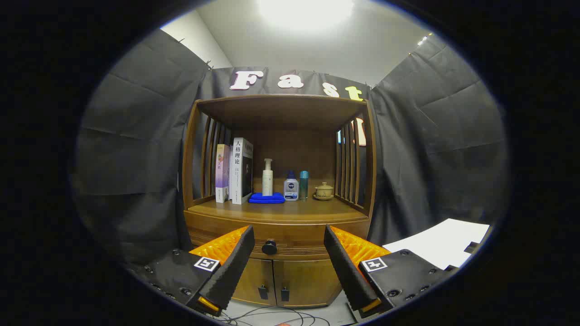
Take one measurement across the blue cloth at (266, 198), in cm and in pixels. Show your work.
Actual size ≈ 12.9 cm
Endpoints: (249, 198), (283, 198)
Apparent size = 283 - 249 = 34 px
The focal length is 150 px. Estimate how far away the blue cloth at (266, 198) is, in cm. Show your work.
Distance from the camera = focal length · actual size / apparent size = 150 · 12.9 / 34 = 56.9 cm
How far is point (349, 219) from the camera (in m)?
0.364
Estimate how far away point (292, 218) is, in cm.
38.4
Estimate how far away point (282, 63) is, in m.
1.241
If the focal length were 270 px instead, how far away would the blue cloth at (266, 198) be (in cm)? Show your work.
Distance from the camera = focal length · actual size / apparent size = 270 · 12.9 / 34 = 102.4 cm
